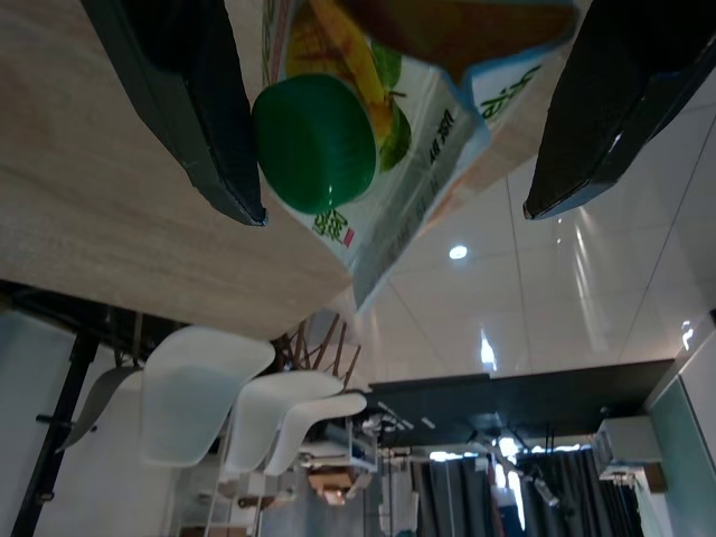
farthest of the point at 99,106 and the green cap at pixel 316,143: The point at 99,106.
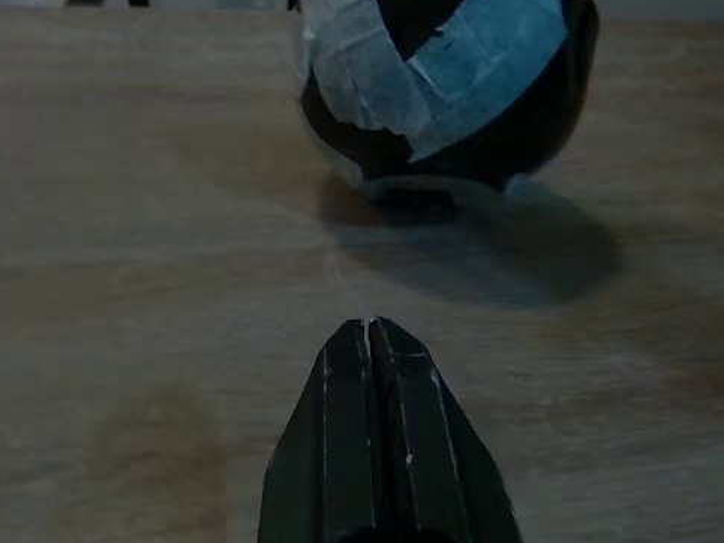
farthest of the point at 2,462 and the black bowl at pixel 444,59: The black bowl at pixel 444,59.
